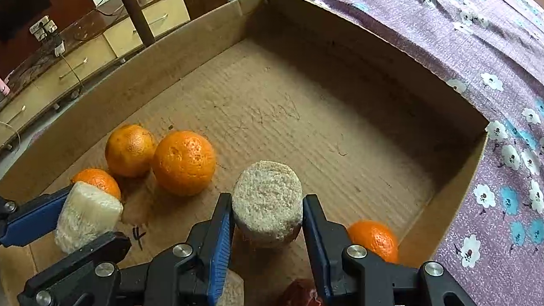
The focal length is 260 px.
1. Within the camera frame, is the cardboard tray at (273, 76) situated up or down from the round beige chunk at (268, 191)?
Up.
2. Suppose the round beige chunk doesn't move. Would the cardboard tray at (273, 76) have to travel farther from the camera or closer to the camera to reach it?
Closer.
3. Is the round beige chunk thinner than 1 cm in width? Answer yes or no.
No.
